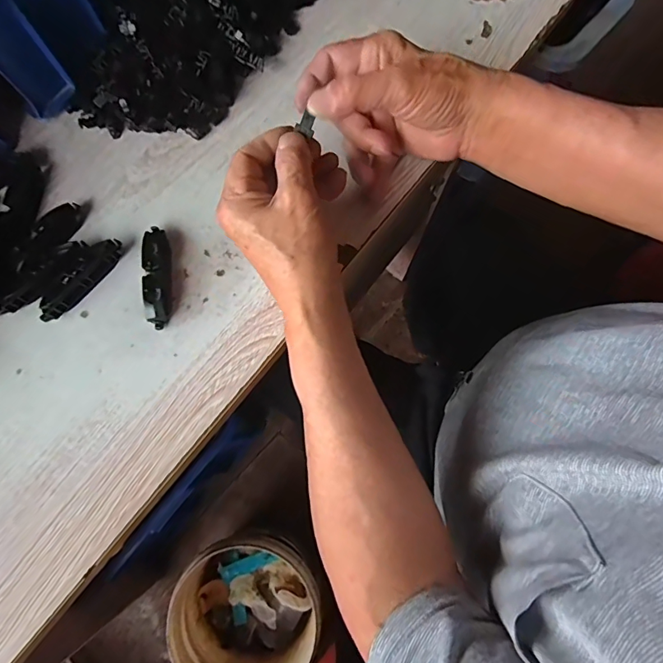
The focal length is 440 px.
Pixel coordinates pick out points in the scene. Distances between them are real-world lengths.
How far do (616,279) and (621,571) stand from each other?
523 mm

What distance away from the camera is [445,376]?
1.561ft

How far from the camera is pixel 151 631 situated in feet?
3.25

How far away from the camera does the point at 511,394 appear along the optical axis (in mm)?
357

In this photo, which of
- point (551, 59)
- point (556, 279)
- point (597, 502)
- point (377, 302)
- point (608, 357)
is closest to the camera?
point (597, 502)

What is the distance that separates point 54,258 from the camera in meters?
0.35

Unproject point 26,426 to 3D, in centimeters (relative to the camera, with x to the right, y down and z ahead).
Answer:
(-23.3, 7.2, 33.4)

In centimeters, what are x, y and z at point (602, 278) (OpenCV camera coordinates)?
(37.7, -7.4, 62.7)

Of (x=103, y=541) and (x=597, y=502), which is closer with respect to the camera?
(x=597, y=502)

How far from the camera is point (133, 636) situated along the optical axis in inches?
38.65

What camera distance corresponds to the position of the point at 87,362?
34.5 centimetres

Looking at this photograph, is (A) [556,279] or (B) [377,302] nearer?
(A) [556,279]

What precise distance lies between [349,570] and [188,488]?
1.764ft

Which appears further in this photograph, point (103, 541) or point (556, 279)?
point (556, 279)

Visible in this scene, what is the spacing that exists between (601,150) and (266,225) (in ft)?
0.73

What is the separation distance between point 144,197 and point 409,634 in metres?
0.38

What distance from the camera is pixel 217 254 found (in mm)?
364

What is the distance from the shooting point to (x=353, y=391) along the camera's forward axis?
30.4cm

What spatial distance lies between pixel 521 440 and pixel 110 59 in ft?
1.48

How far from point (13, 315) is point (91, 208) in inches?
4.21

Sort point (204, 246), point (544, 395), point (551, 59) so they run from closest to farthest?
point (544, 395), point (204, 246), point (551, 59)

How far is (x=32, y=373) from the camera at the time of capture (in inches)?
13.46

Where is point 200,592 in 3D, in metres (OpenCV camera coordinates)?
(-0.273, 0.543, 0.919)
